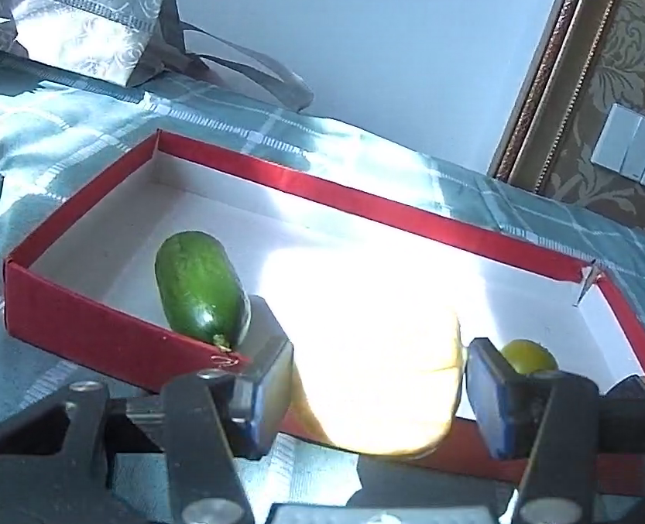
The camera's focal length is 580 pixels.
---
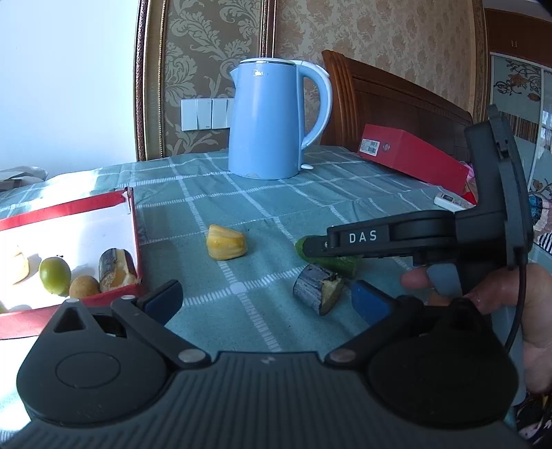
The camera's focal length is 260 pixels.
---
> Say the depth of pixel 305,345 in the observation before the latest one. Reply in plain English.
Estimated at 141 mm.
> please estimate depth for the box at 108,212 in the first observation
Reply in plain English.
Close to 286 mm.
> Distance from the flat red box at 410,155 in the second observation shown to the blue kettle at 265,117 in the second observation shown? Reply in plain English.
346 mm or so.
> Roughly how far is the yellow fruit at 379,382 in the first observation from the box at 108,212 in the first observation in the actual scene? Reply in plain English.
Looks like 203 mm.
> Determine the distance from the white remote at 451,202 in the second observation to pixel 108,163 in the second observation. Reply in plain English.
Straight line: 850 mm.
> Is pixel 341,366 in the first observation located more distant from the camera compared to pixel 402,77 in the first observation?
No.
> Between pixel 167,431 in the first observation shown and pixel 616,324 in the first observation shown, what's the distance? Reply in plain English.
About 323 mm apart.
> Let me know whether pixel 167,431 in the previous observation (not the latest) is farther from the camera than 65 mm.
Yes.
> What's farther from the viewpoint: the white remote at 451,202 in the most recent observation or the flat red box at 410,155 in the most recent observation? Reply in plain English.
the flat red box
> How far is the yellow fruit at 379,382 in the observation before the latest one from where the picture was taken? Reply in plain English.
It's about 135 mm away.
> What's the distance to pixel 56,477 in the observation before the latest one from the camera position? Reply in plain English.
That's 67 mm.
